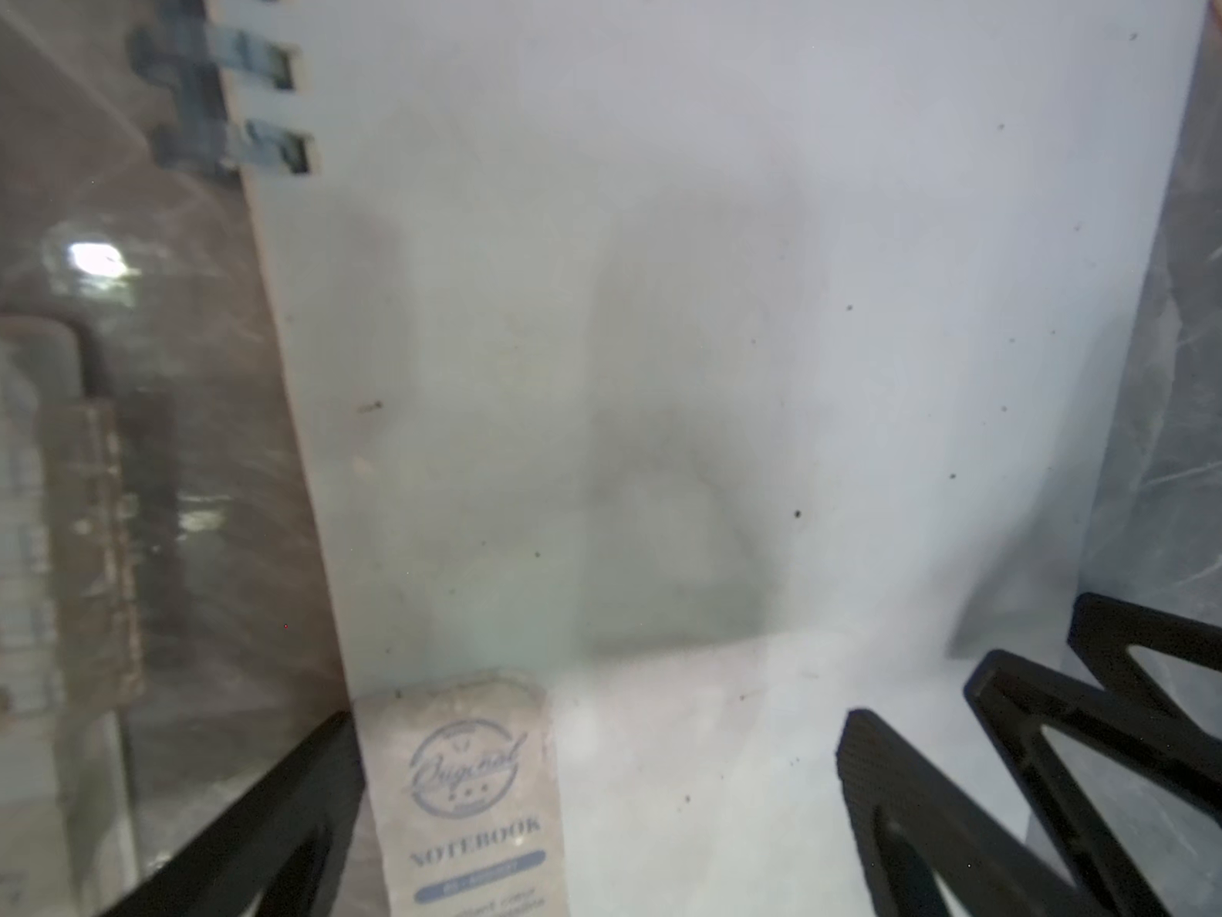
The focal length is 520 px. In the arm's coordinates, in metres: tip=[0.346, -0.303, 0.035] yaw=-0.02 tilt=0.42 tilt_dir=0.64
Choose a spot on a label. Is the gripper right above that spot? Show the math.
Label: pixel (455, 745)
Going straight down, the gripper lands at: (583, 685)
Error right in the picture ≈ -0.027 m
Error up in the picture ≈ -0.006 m
Picture right, in the arm's axes = (cos(yaw), sin(yaw)) = (cos(-0.02), sin(-0.02)) = (1.000, -0.020)
Picture up, in the arm's axes = (-sin(yaw), cos(yaw)) = (0.020, 1.000)
Move = error right × picture right + error up × picture up = -0.027 × (1.000, -0.020) + (-0.006) × (0.020, 1.000) = (-0.027, -0.005) m
Goal = tip + move = (0.346, -0.303) + (-0.027, -0.005) = (0.319, -0.308) m
Length of the move = √((-0.027)² + (-0.005)²) = 0.027 m
Lined up (within 0.02 m)? 0.027 ≥ 0.02, so no
